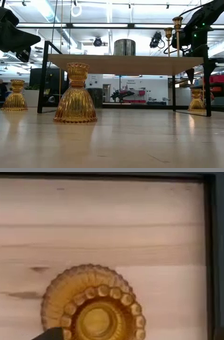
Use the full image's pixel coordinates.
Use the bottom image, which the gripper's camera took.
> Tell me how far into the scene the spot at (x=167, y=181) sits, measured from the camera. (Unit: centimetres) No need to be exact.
24
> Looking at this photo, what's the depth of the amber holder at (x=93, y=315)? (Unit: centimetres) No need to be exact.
14
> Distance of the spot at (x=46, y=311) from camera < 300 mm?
Yes
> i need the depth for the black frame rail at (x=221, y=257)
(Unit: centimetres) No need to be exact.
22
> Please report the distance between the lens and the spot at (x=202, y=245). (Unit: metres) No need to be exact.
0.24
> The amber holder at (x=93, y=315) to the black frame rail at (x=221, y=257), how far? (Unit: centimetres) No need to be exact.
12
